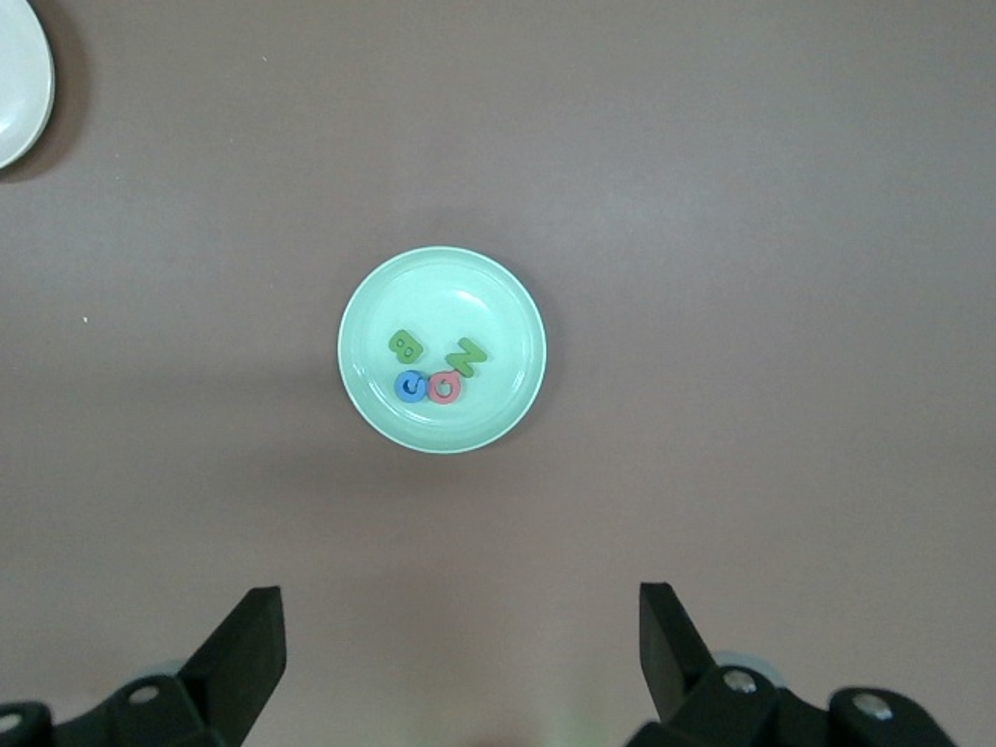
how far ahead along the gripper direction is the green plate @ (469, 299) 43.1 centimetres.
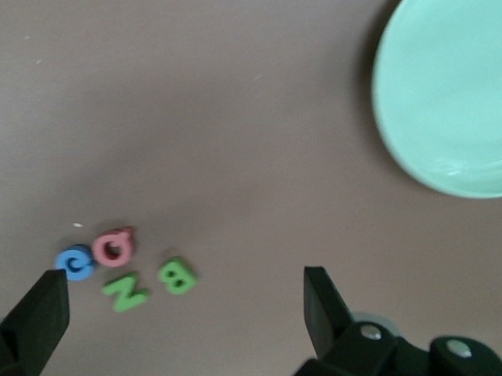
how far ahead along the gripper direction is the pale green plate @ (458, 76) 15.9 centimetres.
